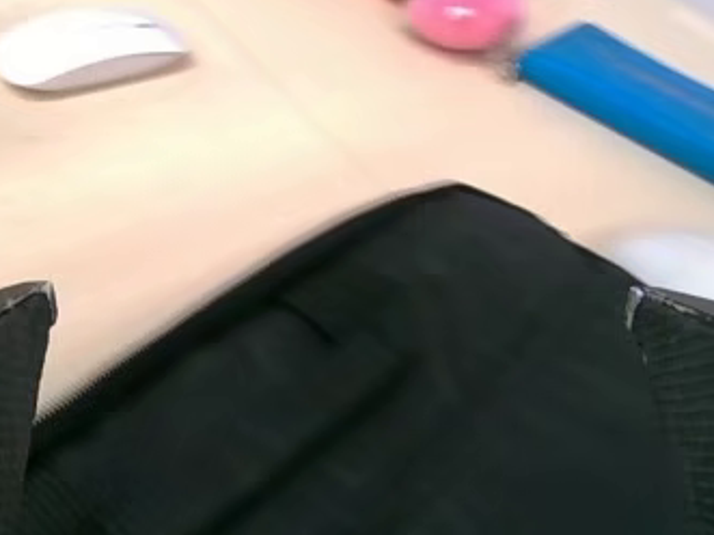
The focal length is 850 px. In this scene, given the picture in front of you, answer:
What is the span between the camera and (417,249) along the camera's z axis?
35.4 centimetres

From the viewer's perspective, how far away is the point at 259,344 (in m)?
0.297

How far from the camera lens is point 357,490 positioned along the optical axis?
10.36 inches

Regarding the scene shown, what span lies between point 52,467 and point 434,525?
0.376 ft

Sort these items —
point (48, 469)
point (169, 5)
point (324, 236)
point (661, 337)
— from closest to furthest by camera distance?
point (661, 337), point (48, 469), point (324, 236), point (169, 5)

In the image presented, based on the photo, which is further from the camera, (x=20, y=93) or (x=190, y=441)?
(x=20, y=93)

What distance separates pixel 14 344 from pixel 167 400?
189 millimetres

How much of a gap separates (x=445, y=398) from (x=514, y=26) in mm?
331

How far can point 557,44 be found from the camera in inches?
22.50

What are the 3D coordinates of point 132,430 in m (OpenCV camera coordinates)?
(-0.069, 0.050, 0.259)

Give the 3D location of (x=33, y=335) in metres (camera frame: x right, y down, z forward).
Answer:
(-0.037, 0.008, 0.094)

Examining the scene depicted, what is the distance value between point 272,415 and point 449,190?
15.9 centimetres

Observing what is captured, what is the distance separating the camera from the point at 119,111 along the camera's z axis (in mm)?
431

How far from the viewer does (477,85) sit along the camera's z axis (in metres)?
0.543

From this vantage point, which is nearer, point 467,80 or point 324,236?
point 324,236

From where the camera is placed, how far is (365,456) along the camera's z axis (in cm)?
27.2

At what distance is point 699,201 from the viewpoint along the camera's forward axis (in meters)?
0.503

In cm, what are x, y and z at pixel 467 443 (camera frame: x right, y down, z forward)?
(3.5, 5.7, 28.5)

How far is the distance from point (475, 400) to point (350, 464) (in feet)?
0.182

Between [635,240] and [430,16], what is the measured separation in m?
0.197

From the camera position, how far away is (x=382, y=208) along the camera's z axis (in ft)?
1.204

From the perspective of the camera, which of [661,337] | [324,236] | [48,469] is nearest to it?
[661,337]

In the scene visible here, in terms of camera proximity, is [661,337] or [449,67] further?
[449,67]
